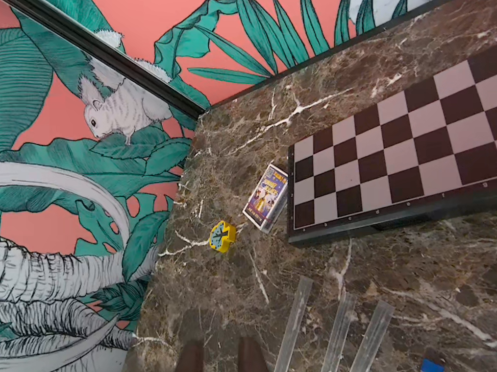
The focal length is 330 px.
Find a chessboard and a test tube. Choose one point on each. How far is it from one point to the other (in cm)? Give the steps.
Chessboard: pixel (468, 143), depth ≈ 30.8 cm
Test tube: pixel (433, 371), depth ≈ 27.6 cm
Gap in the image plane ≈ 18.8 cm
Depth gap = 30.8 − 27.6 = 3.2 cm
Distance = √(gap in the image plane² + depth gap²) = √(18.8² + 3.2²) = 19.1 cm
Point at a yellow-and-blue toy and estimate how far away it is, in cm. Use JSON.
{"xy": [223, 233], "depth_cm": 57.1}
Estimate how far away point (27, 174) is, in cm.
66.6
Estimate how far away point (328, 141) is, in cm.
44.4
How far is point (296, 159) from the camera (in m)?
0.479
